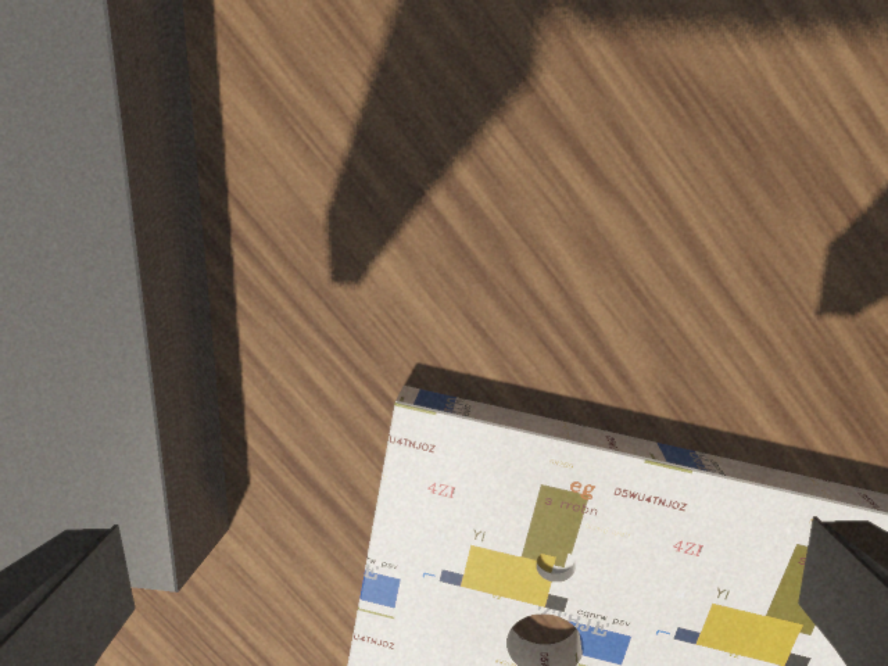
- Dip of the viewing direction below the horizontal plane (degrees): 73
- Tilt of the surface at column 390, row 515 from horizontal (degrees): 0
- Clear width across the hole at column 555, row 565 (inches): 0.4
